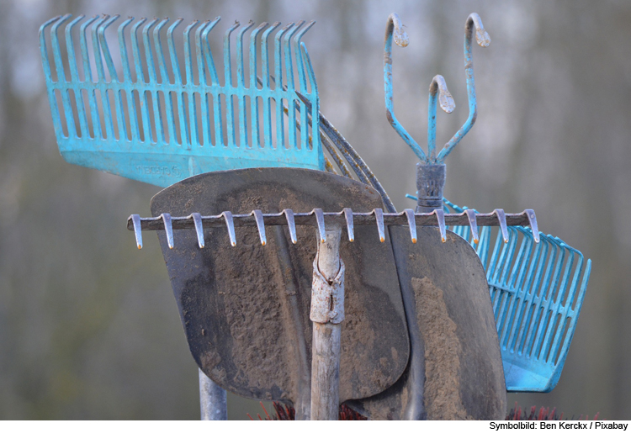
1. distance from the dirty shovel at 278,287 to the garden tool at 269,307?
23 mm
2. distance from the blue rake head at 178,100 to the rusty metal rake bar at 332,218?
273 mm
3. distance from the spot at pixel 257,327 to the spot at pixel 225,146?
200 mm
